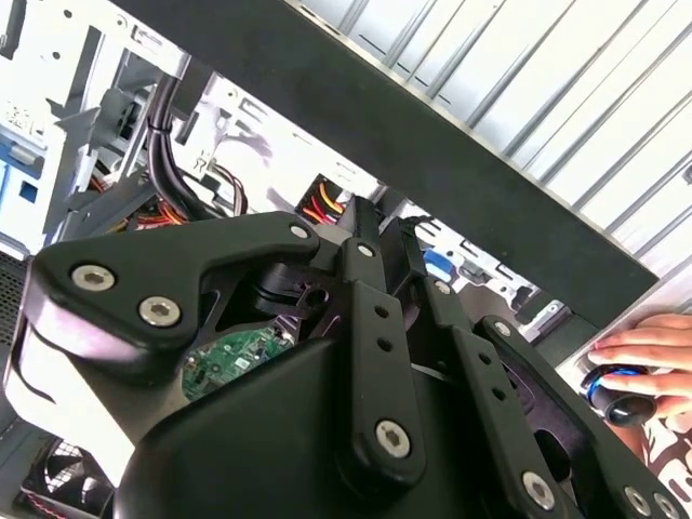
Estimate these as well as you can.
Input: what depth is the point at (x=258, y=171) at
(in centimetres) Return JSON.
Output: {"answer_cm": 36.4}
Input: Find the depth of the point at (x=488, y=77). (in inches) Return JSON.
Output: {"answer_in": 12.6}
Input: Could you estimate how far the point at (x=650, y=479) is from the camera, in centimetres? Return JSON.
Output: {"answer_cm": 8.7}
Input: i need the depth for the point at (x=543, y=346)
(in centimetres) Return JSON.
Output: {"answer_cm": 21.7}
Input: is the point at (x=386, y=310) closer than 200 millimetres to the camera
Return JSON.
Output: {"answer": true}
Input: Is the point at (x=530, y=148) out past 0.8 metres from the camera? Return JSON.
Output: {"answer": false}
